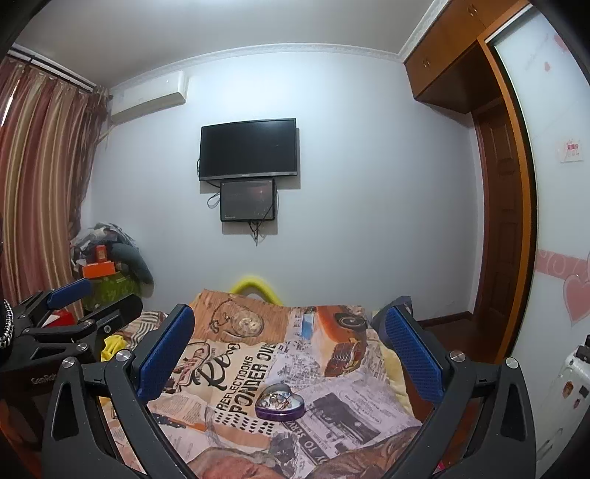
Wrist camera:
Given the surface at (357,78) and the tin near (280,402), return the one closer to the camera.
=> The tin near (280,402).
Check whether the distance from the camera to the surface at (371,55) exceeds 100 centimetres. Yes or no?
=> Yes.
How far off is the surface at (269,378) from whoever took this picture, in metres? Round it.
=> About 0.50 metres.
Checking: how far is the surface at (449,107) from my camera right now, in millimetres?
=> About 1447 millimetres.
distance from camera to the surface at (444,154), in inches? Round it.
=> About 61 inches.
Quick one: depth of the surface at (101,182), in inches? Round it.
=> About 65 inches.
